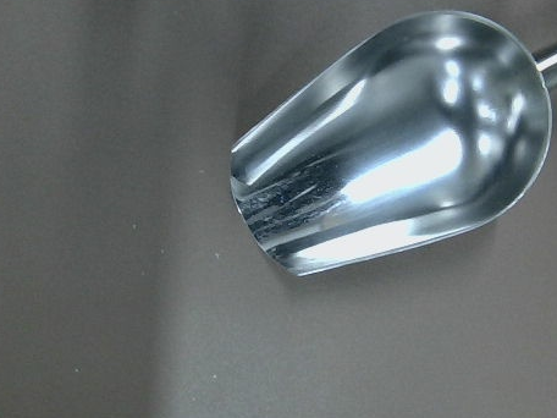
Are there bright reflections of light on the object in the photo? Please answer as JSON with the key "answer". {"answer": "yes"}
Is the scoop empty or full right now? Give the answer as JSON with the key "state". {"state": "empty"}
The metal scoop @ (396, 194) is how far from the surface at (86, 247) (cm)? 15.5cm
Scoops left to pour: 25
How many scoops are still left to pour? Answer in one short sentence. There are 25 scoops left to pour.
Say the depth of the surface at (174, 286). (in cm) 28.6cm
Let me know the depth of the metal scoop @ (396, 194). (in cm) 26.5cm
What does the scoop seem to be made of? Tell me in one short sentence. It seems to be made of shiny metal, perhaps stainless steel.
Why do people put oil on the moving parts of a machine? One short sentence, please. Oil reduces friction, so the parts move smoothly and wear out more slowly.
